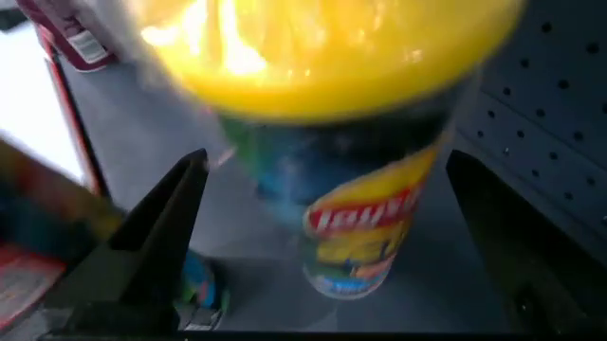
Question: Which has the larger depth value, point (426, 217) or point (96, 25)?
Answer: Between point (426, 217) and point (96, 25), the more distant from the lens is point (96, 25).

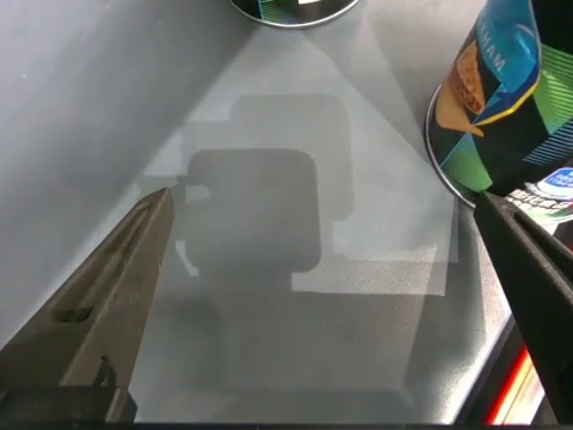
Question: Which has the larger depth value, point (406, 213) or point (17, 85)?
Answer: Between point (406, 213) and point (17, 85), the more distant from the lens is point (17, 85).

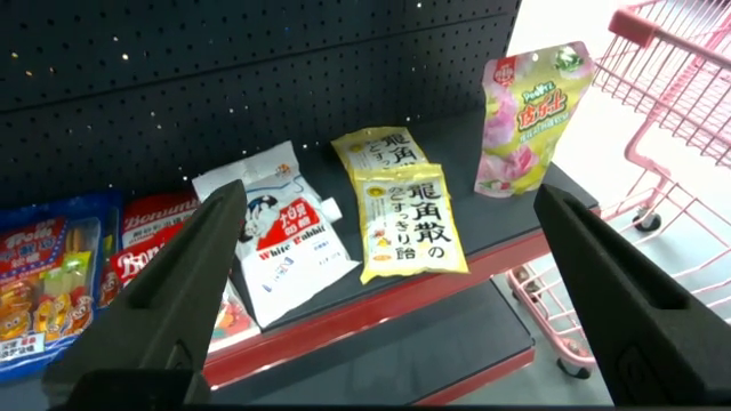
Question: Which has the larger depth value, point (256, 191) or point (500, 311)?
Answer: Between point (256, 191) and point (500, 311), the more distant from the lens is point (500, 311).

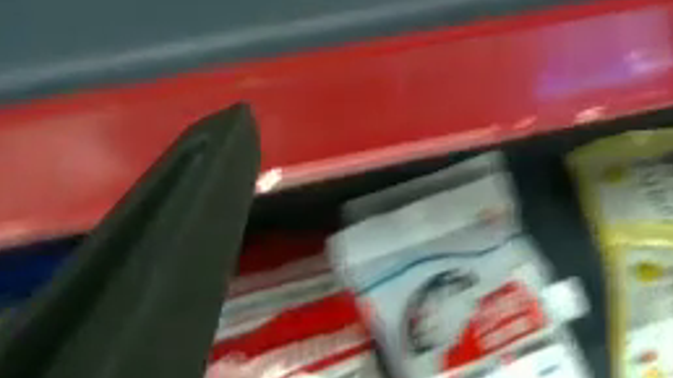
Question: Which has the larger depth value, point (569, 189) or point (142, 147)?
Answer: Between point (569, 189) and point (142, 147), the more distant from the lens is point (569, 189).

